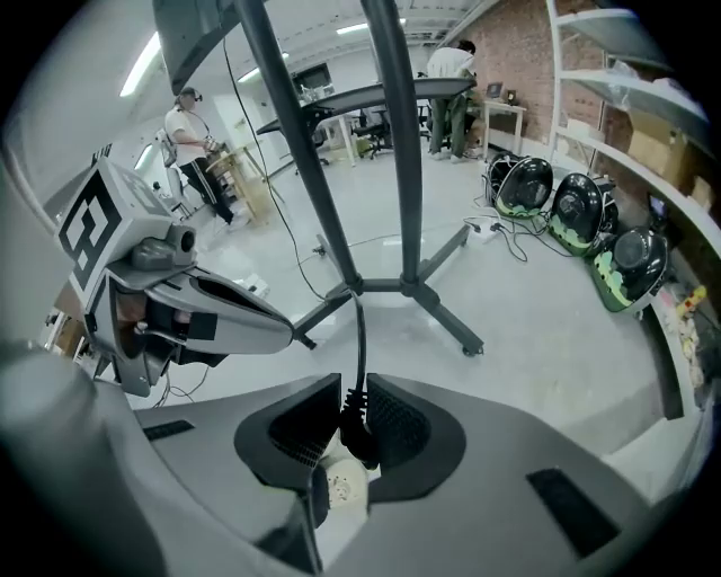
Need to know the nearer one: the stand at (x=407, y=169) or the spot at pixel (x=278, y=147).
stand at (x=407, y=169)
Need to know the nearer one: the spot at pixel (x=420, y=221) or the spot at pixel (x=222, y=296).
spot at pixel (x=222, y=296)
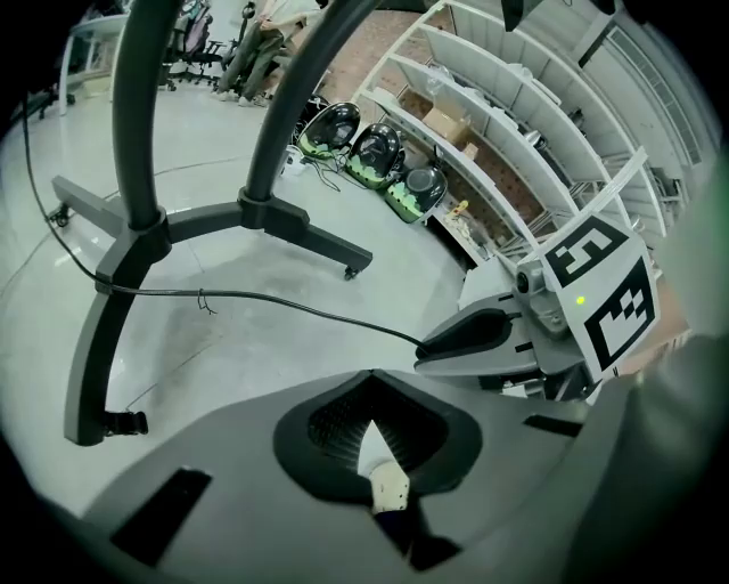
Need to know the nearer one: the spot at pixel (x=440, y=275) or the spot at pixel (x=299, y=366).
spot at pixel (x=299, y=366)
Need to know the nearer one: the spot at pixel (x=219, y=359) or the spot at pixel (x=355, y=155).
spot at pixel (x=219, y=359)
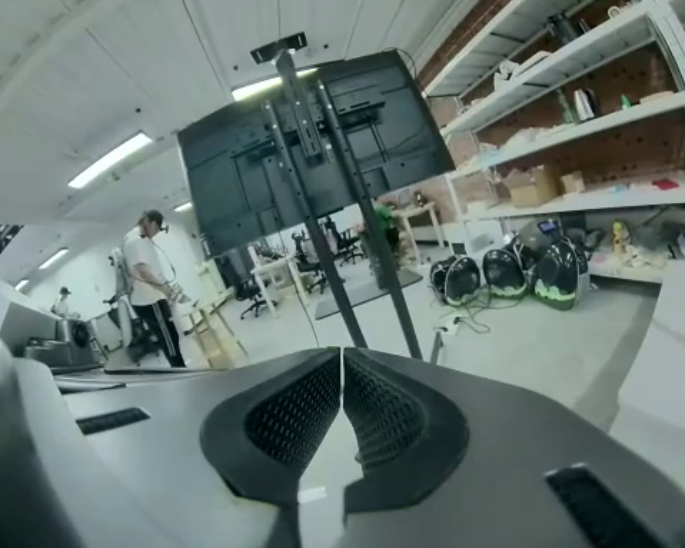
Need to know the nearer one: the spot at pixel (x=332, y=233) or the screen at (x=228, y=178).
screen at (x=228, y=178)
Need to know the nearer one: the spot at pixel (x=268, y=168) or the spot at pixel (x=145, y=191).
spot at pixel (x=268, y=168)
